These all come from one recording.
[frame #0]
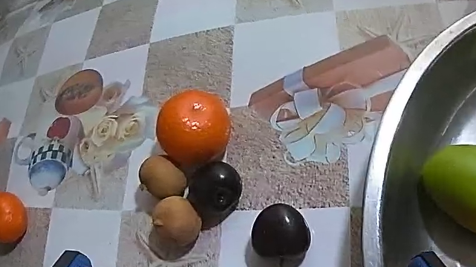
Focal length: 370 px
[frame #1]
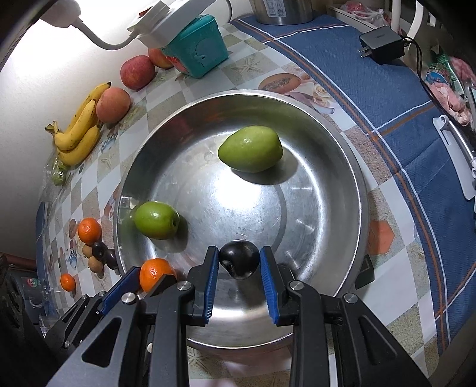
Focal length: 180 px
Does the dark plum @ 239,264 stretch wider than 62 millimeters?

No.

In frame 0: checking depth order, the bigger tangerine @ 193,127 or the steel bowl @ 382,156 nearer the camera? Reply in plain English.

The steel bowl sits closer.

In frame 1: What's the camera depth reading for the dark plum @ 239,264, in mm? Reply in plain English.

About 116 millimeters.

